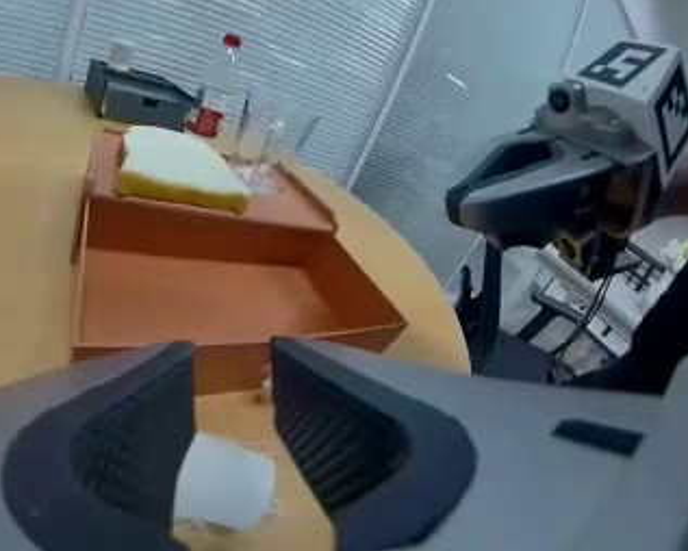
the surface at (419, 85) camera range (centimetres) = 117.0
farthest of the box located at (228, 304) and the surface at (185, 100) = surface at (185, 100)
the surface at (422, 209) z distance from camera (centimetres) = 162.3
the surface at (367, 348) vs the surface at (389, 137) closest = surface at (367, 348)
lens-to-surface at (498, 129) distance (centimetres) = 154.8
